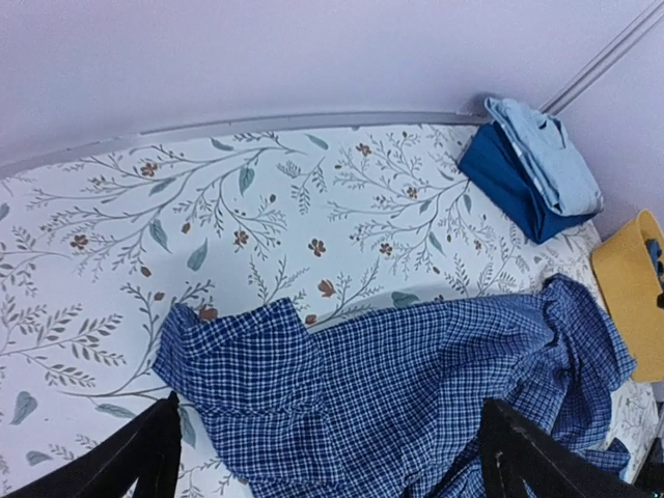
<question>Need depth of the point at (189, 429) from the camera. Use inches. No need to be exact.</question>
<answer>about 9in</answer>
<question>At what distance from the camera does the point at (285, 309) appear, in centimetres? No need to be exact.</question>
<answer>about 23cm</answer>
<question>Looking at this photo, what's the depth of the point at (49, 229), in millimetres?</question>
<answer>about 236mm</answer>
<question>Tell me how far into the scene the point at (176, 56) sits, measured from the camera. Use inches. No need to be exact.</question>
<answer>about 10in</answer>
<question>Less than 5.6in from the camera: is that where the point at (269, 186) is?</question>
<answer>nope</answer>
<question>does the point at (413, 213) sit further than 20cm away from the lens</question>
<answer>yep</answer>
